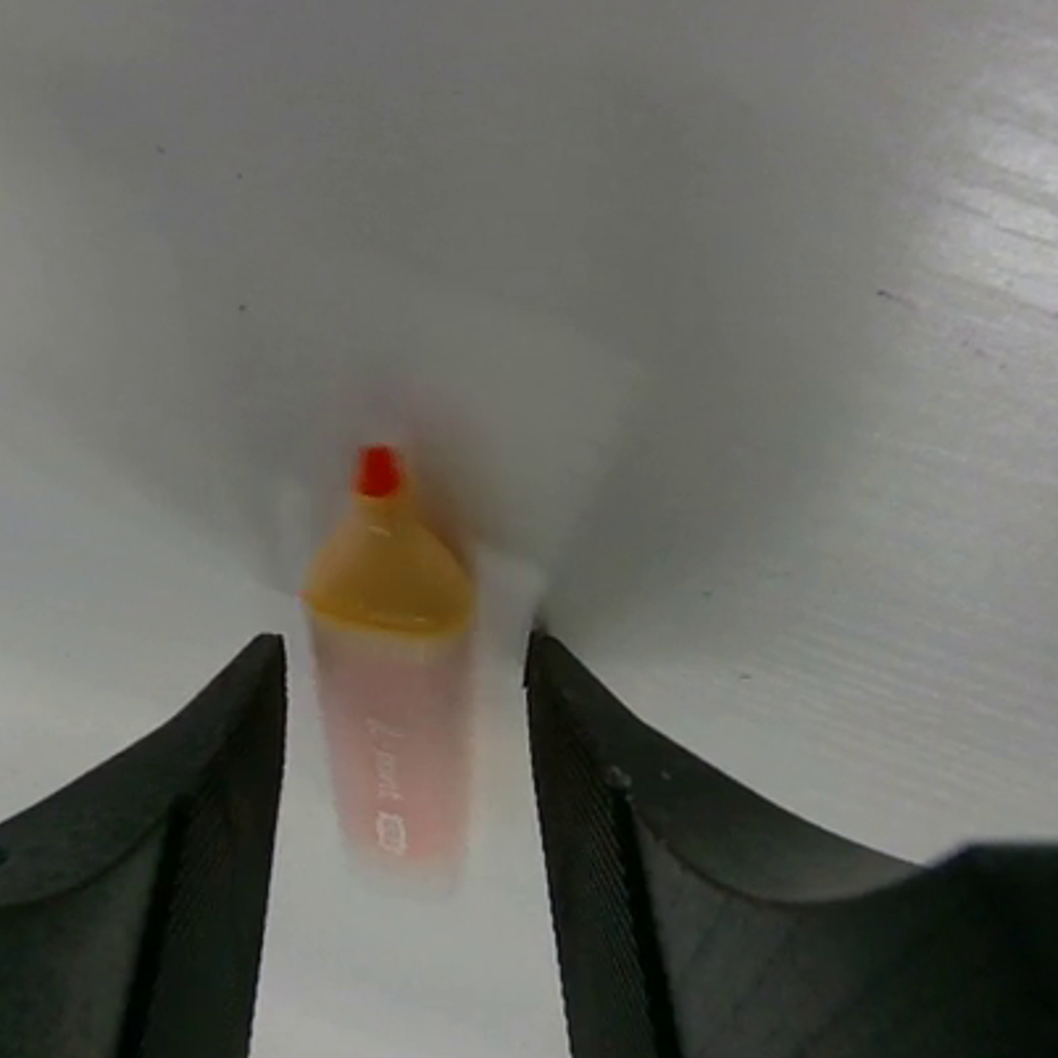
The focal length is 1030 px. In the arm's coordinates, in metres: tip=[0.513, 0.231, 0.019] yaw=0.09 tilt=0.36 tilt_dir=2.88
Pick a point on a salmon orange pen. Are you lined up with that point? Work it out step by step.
Salmon orange pen: pixel (382, 756)
Spot straight below the gripper: (403, 652)
Offset right in the picture ~ -0.003 m
Offset up in the picture ~ -0.022 m
Picture right, in the arm's axes = (cos(yaw), sin(yaw)) = (cos(0.09), sin(0.09)) = (0.996, 0.090)
Picture up, in the arm's axes = (-sin(yaw), cos(yaw)) = (-0.090, 0.996)
Move = offset right * picture right + offset up * picture up = -0.003 * (0.996, 0.090) + (-0.022) * (-0.090, 0.996) = (-0.001, -0.022) m
Target = tip + move = (0.513, 0.231) + (-0.001, -0.022) = (0.512, 0.209) m
Distance to move = sqrt((-0.001)**2 + (-0.022)**2) = 0.022 m
Lined up (within 0.02 m)? 0.022 >= 0.02, so no
